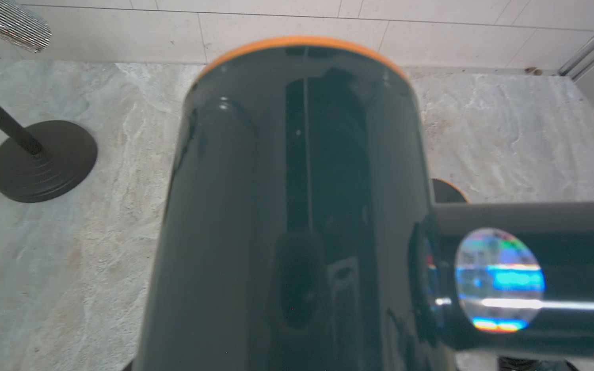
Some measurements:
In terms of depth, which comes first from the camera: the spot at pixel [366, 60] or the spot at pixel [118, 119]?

the spot at pixel [366, 60]

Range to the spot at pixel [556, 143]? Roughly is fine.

approximately 0.45 m

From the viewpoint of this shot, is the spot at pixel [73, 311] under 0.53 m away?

yes

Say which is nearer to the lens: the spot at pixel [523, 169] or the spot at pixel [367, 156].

the spot at pixel [367, 156]

